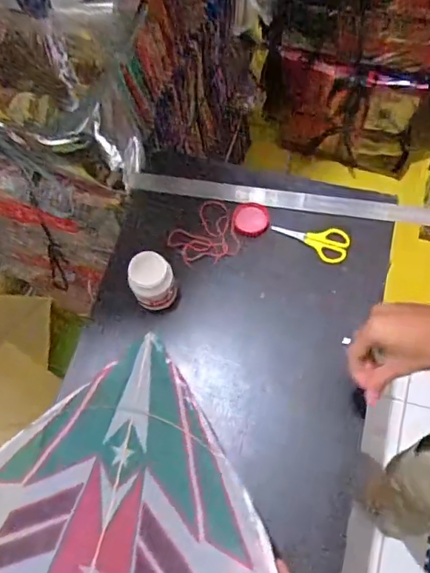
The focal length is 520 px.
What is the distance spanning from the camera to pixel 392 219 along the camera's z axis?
0.76 meters

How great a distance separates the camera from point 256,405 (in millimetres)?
687

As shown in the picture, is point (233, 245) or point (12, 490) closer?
point (12, 490)

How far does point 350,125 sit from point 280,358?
1.03 meters

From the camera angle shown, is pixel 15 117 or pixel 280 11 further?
pixel 280 11

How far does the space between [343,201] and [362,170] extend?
2.984ft

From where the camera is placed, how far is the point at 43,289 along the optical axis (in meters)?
1.30

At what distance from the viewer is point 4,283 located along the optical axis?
4.250 feet

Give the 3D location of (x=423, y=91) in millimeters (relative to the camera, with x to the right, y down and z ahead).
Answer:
(536, -501, 1308)

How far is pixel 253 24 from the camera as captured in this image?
1217mm

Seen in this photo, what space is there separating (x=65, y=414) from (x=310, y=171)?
1240 mm

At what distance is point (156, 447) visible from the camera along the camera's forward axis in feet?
1.97

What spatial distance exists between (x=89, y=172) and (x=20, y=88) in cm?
18.4

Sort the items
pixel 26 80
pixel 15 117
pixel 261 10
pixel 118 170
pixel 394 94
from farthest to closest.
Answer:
pixel 394 94, pixel 261 10, pixel 118 170, pixel 15 117, pixel 26 80

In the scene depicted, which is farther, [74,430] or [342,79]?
[342,79]

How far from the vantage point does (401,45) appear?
1223 millimetres

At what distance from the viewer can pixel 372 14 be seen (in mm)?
1167

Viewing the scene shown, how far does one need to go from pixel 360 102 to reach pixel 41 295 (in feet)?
3.29

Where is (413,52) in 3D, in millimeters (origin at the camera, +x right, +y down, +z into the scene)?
(481, -566, 1235)

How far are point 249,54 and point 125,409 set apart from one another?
110.2 centimetres

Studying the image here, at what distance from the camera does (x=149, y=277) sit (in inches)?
26.68

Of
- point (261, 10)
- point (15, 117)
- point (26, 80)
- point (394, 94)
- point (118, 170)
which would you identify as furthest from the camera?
point (394, 94)

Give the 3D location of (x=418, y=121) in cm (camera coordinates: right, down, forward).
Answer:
(57.5, -46.5, 144.2)
